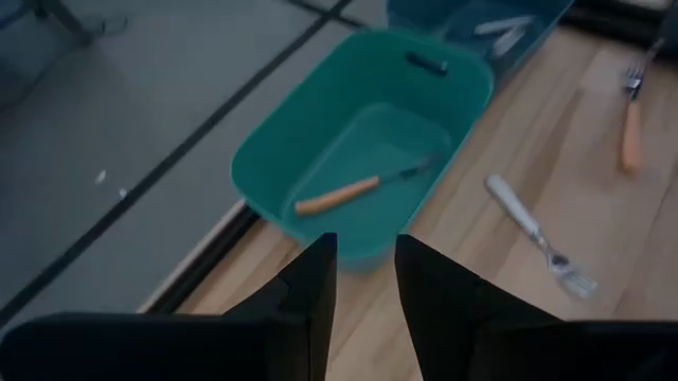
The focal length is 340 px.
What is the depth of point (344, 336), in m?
0.367
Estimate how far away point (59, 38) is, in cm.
217.8
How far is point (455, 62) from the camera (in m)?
0.393
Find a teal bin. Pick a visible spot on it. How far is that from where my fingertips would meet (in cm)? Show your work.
Where the fingertips would meet: at (373, 254), depth ≈ 11.0 cm
Teal bin: at (382, 110), depth ≈ 50.0 cm
Ahead = object depth - fingertip depth = 50.0 - 11.0 = 39.0 cm
Right of the fingertips ≈ 5.1 cm
Down from the fingertips ≈ -14.1 cm
Total distance = √(ahead² + right² + down²) = √(39.0² + 5.1² + (-14.1)²) = 41.8 cm
